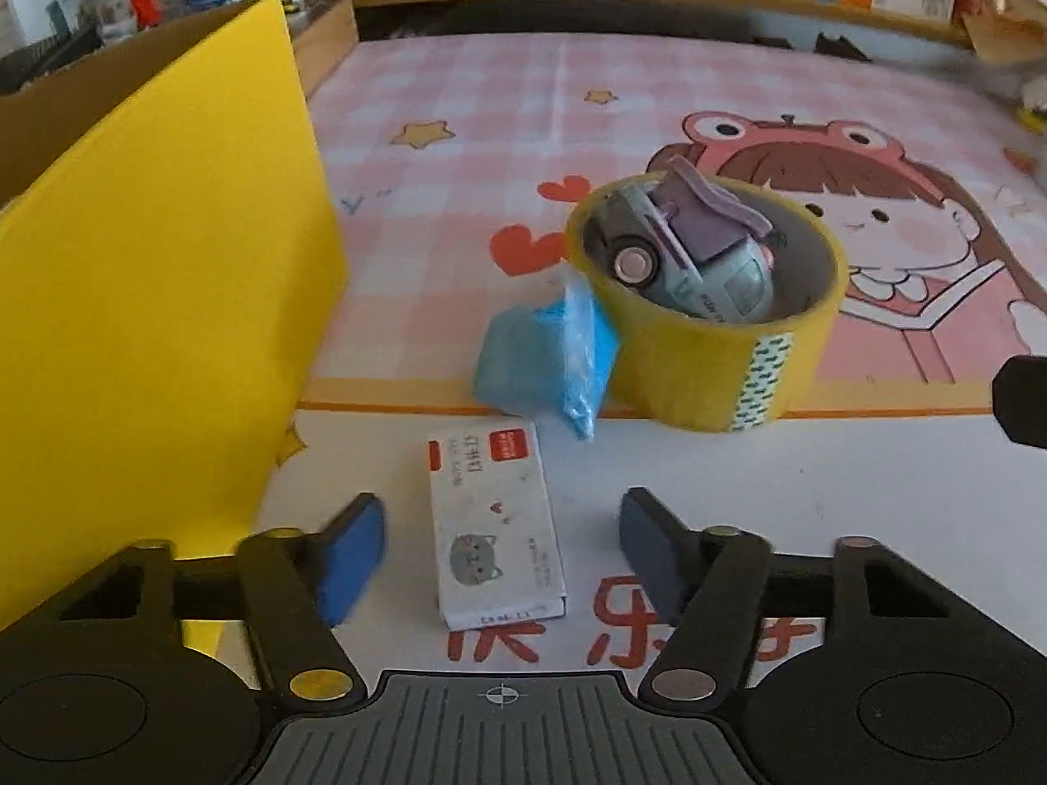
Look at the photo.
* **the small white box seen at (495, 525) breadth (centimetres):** 3
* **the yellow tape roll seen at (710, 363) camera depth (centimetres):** 16
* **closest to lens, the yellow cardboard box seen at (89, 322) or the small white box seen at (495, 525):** yellow cardboard box
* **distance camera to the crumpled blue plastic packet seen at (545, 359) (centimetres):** 16
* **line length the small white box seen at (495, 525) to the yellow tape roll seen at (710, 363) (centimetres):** 7
